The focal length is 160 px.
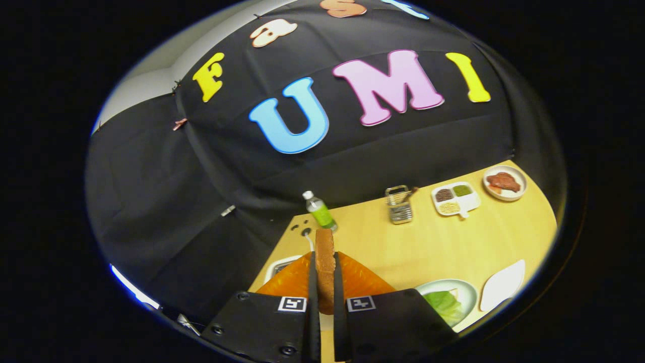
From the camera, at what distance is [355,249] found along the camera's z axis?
1.601ft

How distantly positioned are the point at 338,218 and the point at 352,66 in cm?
69.8

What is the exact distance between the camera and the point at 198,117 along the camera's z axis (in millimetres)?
647

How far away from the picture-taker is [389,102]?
0.483 m

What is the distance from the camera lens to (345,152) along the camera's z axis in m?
0.628

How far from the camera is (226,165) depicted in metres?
0.792

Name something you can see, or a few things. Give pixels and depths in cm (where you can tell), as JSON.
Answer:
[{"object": "white tray", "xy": [502, 285]}, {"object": "wooden table", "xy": [433, 247], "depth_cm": 35.0}, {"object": "small metal rack", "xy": [399, 203], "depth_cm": 50.9}, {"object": "green-labelled bottle", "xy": [319, 210], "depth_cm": 57.5}, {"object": "orange toaster", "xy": [358, 280]}, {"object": "pale round plate", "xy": [465, 292]}]

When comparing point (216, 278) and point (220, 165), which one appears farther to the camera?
point (220, 165)

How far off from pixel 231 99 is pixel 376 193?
0.857m

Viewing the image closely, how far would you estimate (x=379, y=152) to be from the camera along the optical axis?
0.599m

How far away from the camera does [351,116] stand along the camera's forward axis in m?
0.546

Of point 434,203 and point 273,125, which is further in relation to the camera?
point 273,125

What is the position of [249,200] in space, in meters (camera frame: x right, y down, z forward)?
(-0.442, 0.085, 0.866)

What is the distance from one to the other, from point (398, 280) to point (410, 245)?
0.405 feet

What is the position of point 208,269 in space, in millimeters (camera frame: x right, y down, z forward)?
(-609, 480, 579)

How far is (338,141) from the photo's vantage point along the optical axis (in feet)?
2.004

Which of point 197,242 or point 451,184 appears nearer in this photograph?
point 451,184

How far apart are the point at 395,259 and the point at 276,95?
775 mm
